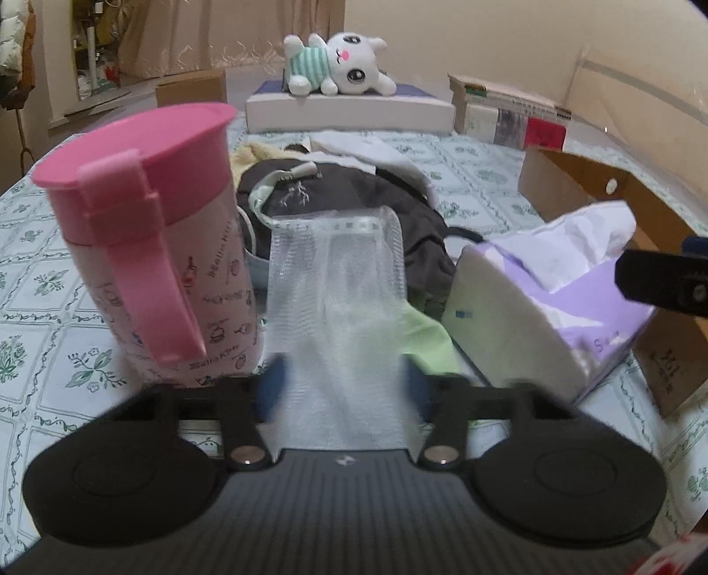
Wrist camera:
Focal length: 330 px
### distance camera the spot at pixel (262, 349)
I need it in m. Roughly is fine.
That's 0.19 m.

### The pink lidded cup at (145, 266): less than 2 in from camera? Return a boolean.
false

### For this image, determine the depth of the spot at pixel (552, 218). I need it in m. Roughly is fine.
That's 0.30 m.

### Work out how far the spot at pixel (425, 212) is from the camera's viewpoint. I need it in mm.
It's roughly 244 mm from the lens.

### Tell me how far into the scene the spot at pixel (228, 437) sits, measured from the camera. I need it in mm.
That's 64 mm.

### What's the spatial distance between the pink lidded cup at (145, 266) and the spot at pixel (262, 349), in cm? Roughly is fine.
Straight line: 11 cm.

